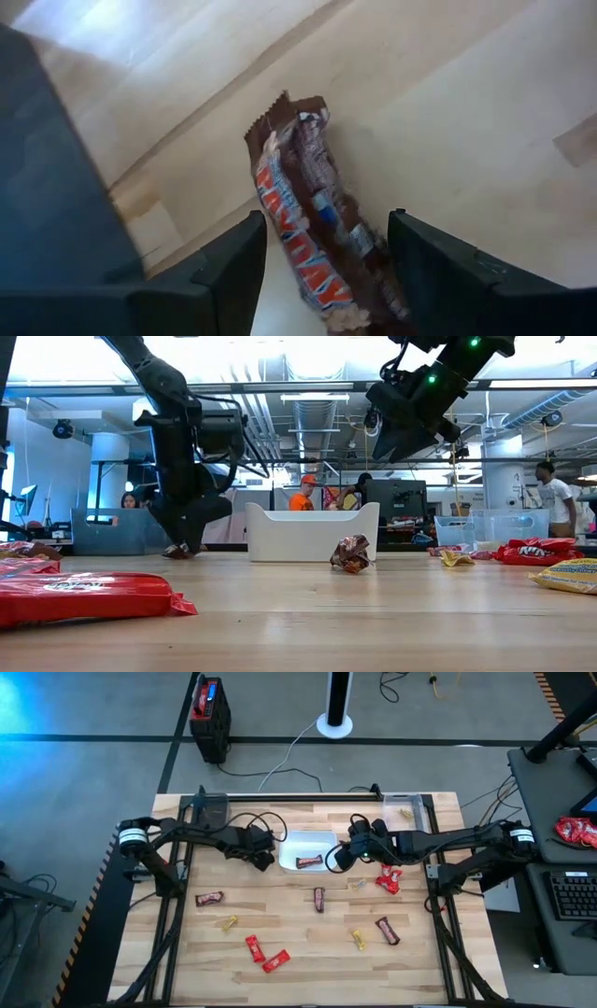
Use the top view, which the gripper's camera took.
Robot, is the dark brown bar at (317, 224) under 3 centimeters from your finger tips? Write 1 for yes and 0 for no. 1
